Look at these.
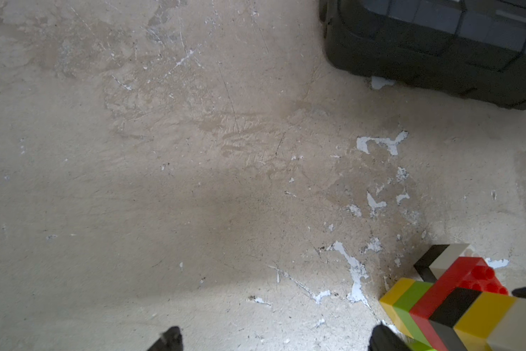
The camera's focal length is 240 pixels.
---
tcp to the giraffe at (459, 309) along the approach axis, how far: 4.2cm.
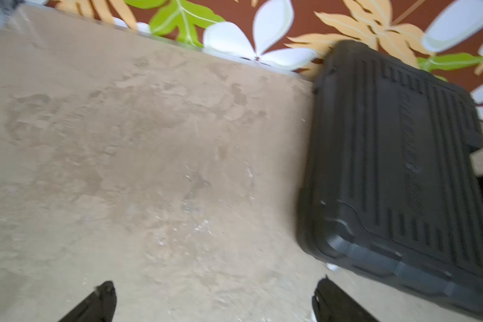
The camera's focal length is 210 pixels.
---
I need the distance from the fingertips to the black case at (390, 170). 29.8cm.
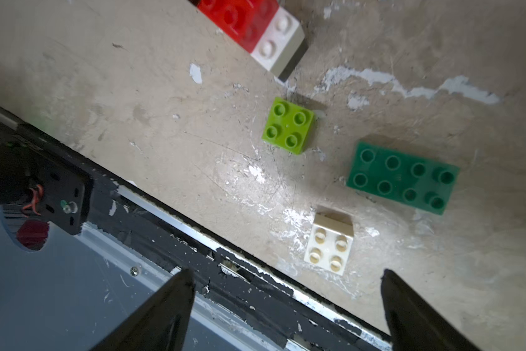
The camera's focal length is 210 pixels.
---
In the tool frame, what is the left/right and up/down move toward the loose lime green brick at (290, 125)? Right by 0.4cm / up by 4.2cm.
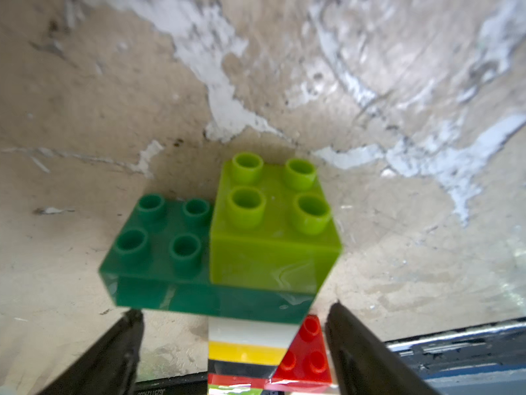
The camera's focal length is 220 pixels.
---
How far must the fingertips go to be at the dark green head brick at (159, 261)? 5.0cm.
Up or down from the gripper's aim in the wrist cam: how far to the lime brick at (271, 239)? Up by 5.5cm.
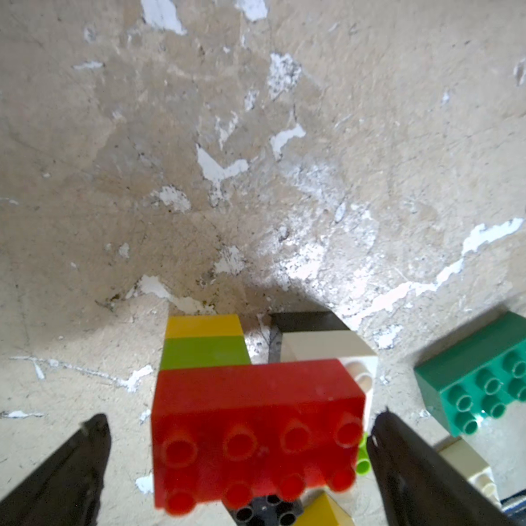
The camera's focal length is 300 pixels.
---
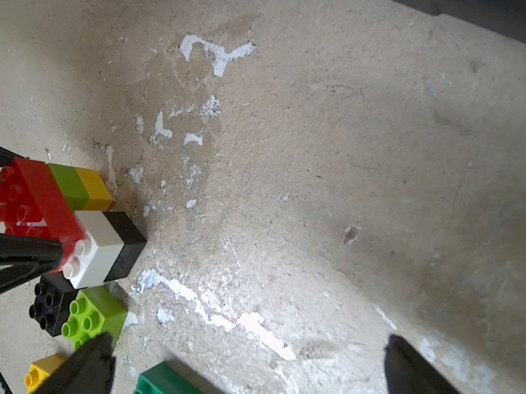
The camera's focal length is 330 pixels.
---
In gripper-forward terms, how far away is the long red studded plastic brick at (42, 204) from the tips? 9.8cm.
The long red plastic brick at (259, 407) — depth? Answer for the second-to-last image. 8.3cm.
